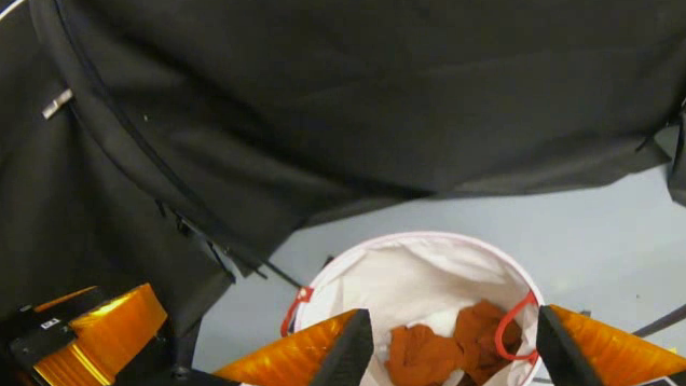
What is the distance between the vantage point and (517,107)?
2.390 ft

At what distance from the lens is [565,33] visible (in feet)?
1.81

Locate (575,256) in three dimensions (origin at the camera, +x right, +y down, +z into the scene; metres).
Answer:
(0.685, 0.239, 0.859)

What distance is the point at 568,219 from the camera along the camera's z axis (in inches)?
36.33

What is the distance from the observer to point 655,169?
0.85 m

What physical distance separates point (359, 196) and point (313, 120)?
447 mm

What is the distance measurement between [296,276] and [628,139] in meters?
1.26

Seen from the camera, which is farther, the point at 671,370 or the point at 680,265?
the point at 680,265

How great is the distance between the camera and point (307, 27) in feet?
2.01

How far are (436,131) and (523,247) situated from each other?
514 millimetres

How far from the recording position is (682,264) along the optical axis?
664 mm

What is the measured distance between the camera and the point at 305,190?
3.628 feet

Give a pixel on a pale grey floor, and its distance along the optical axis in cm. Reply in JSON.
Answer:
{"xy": [620, 263], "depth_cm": 77.6}

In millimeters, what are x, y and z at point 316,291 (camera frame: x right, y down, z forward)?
(-56, 199, 603)

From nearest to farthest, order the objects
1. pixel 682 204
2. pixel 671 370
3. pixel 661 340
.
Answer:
pixel 671 370 → pixel 661 340 → pixel 682 204

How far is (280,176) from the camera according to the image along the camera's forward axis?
103.0 cm

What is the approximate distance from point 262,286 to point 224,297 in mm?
213
